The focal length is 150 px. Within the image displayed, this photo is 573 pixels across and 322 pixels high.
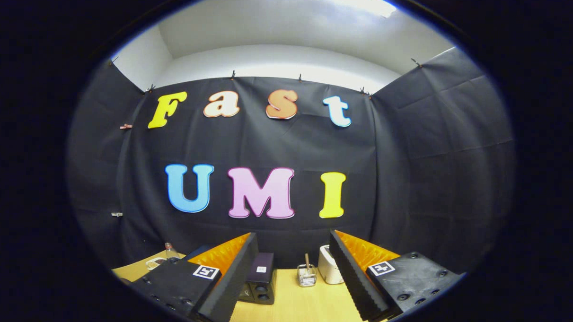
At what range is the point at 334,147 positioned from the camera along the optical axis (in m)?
0.946

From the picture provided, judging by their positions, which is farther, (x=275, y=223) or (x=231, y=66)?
(x=231, y=66)

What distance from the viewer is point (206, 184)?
0.793 m

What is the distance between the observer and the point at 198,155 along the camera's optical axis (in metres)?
0.818

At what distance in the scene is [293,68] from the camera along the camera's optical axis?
1266mm

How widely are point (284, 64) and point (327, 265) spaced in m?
1.876

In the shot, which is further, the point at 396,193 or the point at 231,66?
the point at 231,66

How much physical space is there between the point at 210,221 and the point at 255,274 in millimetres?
459

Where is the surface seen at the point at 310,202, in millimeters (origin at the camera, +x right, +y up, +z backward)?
(137, -275, -853)

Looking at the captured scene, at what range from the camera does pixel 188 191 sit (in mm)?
767

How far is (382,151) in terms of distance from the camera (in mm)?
961

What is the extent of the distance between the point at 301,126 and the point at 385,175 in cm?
70.2

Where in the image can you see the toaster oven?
(260, 278)

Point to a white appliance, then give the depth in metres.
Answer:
(329, 265), 0.508 metres

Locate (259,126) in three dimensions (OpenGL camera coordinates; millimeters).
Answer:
(-165, 238, -900)

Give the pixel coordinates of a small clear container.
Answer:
(306, 275)

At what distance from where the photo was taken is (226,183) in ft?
2.662

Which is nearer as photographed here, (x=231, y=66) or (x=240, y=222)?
(x=240, y=222)

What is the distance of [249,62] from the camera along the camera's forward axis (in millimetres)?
1240

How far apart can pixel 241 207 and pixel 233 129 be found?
0.531 meters
